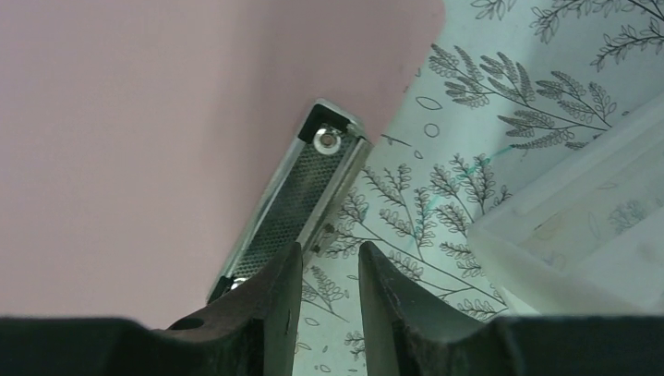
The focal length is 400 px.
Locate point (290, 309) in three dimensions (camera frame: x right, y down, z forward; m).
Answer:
(-0.012, 0.035, 0.113)

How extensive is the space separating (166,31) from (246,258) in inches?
3.80

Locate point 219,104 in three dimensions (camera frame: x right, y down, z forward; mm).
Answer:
(-46, -34, 163)

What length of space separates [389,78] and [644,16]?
11.4cm

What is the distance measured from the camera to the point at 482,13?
0.550 ft

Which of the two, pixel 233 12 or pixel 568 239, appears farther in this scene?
pixel 568 239

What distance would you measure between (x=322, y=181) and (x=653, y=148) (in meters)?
0.147

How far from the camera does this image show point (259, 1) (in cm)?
16.0

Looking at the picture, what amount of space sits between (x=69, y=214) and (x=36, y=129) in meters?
0.036

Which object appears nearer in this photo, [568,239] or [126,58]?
[126,58]

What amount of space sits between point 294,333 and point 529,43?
151 mm

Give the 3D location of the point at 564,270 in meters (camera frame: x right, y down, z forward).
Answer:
(0.069, 0.024, 0.117)

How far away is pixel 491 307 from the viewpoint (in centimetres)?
18.2

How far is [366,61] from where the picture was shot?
16.6 cm

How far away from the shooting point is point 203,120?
0.536 ft

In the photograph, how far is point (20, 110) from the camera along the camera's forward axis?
0.517 feet

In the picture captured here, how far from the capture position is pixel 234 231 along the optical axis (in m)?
0.169

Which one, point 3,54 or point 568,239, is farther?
point 568,239

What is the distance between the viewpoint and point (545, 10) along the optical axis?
169 mm

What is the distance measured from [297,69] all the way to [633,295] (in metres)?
0.133

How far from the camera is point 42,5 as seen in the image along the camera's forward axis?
0.506 feet
